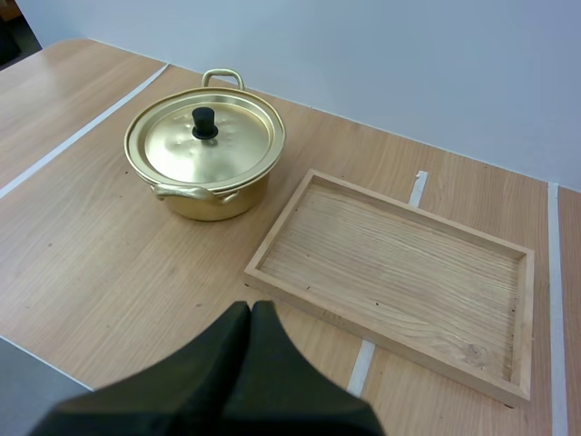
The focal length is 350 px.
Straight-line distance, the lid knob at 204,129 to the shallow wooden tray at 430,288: 28.0 cm.
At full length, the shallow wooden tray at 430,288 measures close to 25.7 cm.
